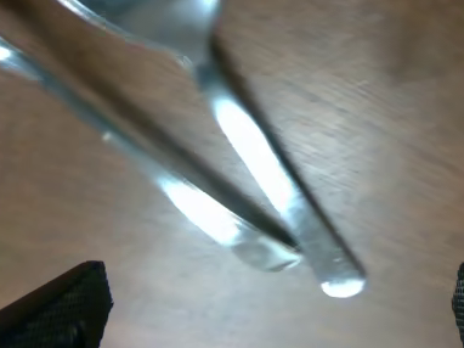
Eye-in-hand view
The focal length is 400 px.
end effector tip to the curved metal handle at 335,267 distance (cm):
7.4
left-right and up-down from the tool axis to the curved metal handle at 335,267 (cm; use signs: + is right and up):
(2.4, -4.5)
